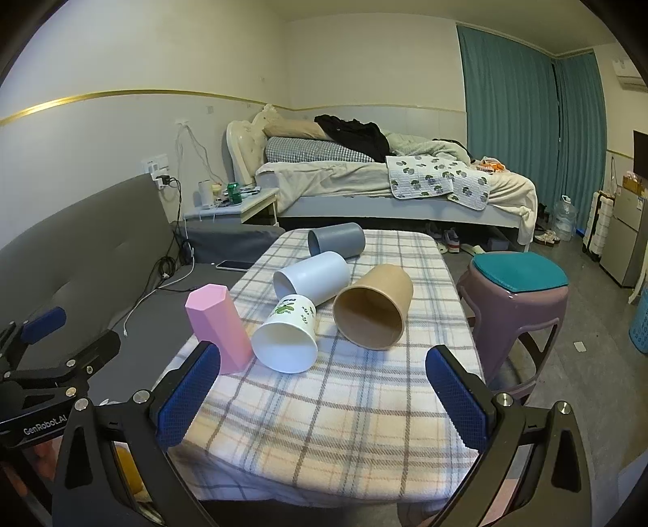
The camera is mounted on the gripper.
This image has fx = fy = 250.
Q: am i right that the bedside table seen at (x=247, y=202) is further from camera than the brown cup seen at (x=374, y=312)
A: yes
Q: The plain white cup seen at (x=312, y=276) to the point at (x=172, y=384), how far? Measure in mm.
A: about 280 millimeters
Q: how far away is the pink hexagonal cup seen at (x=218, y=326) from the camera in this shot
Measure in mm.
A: about 243 millimeters
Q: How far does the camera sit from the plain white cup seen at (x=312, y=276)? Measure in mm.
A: about 344 millimeters
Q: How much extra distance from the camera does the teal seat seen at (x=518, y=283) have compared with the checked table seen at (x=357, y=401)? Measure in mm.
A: about 219 millimeters
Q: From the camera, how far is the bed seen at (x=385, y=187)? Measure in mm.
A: about 1445 millimeters
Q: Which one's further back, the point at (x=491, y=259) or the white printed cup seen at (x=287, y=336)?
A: the point at (x=491, y=259)
